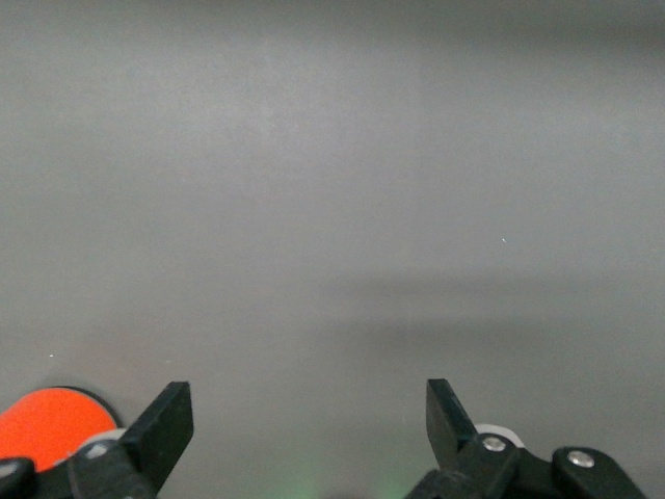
is the point at x=423, y=32 behind the orange cylinder at x=47, y=421 depth-wise
Write 1 for yes and 0 for no.

0

Estimate how far from the lens the point at x=541, y=257 is. Give it in cm.

59.8 centimetres

Along the viewing direction, how far away is the point at x=360, y=17? Give it in cm.

53.6 centimetres

From the viewpoint of this shot, is the point at x=202, y=193 under 38 centimetres away? Write 1 for yes and 0 for no.

0

What is the true 3D distance from the point at x=344, y=32 to the orange cylinder at x=47, y=421? Give it in cm.

72.8 centimetres

How long would a straight line from the point at x=360, y=17 to the point at x=394, y=394 be? Give it in cm.

55.4 centimetres

